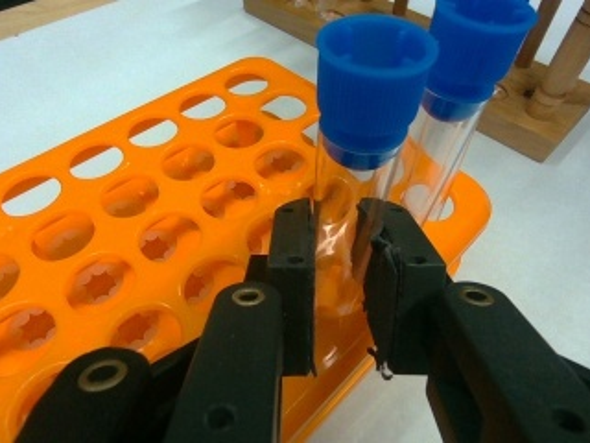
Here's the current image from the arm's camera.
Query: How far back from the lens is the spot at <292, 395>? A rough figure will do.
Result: 0.08 m
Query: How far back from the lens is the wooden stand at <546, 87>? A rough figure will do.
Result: 0.20 m
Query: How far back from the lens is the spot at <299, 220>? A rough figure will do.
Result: 0.09 m
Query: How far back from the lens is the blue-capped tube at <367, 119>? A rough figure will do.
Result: 0.05 m
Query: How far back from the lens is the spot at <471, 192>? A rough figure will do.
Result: 0.13 m
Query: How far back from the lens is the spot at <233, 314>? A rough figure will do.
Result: 0.07 m
